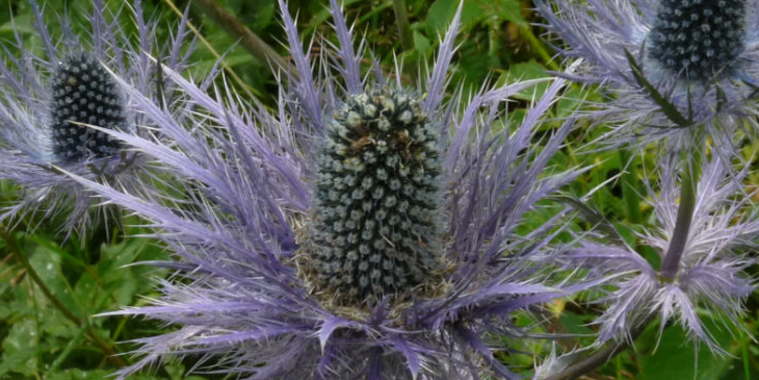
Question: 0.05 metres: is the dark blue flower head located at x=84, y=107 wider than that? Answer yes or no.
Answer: No.

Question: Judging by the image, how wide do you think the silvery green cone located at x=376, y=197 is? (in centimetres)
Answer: 2.4 centimetres.

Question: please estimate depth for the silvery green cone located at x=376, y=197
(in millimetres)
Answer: 234 millimetres.

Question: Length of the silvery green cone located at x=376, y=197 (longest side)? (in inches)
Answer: 1.6 inches.

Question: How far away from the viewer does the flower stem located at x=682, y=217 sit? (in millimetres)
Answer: 270 millimetres.

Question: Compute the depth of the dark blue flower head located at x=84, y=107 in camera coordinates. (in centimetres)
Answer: 31.0 centimetres.

